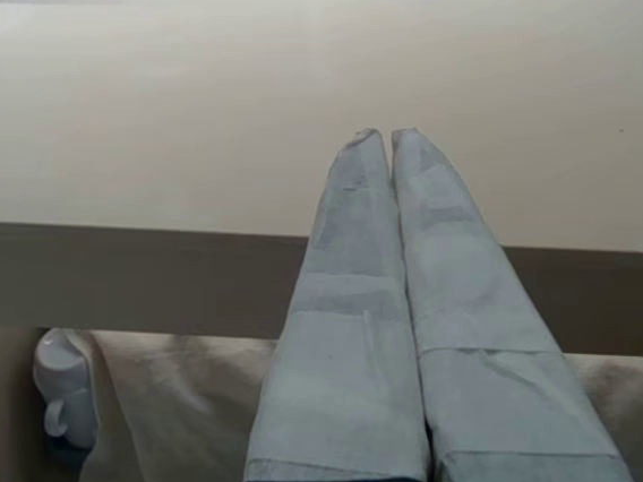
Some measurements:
estimated depth of the spot at x=89, y=416: 0.725 m
the spot at x=183, y=256 depth from viewpoint: 0.382 m
the spot at x=379, y=16 distance from viewpoint: 0.505 m
camera-to-spot at x=234, y=39 distance: 0.485 m
distance from camera to the spot at x=457, y=27: 0.496 m
sensor-to-spot at x=185, y=101 distance: 0.441 m
viewer distance to the spot at x=182, y=442: 0.738 m
